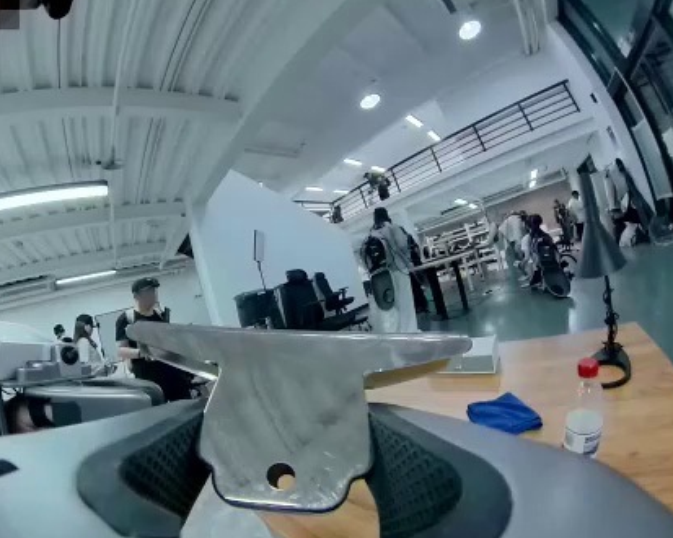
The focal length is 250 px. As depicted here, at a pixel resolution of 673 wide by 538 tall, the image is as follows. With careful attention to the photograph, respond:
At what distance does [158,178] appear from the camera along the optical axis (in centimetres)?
225.6

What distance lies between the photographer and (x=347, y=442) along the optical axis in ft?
0.225

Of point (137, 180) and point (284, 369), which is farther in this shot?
point (137, 180)

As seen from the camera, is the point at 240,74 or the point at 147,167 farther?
the point at 147,167

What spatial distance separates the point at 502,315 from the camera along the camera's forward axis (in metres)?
2.497

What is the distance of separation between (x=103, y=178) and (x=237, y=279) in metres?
2.004

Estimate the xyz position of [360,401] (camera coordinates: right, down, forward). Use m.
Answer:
(0.009, 0.045, 0.078)

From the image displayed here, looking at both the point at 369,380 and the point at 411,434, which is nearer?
the point at 411,434

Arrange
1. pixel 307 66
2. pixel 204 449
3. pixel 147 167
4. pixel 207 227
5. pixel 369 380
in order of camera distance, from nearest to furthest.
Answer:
1. pixel 204 449
2. pixel 369 380
3. pixel 307 66
4. pixel 147 167
5. pixel 207 227

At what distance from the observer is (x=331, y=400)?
7.7 centimetres

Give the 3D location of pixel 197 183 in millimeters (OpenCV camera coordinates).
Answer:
(-1560, -1022, 2494)

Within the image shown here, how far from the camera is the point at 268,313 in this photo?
309.0 cm

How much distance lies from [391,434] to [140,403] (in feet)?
0.516

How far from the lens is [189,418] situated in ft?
0.204

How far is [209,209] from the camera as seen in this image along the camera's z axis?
2.975 metres

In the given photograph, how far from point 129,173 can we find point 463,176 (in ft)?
18.890

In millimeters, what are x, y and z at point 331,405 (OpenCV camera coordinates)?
(-1, 46, 76)

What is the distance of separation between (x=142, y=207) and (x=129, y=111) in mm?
1681

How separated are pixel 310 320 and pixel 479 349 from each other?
220.6 centimetres

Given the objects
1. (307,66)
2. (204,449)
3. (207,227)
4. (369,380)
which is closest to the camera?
(204,449)

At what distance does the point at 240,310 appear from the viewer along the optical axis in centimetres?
301.6

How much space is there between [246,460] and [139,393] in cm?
12.0

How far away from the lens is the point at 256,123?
6.220 feet
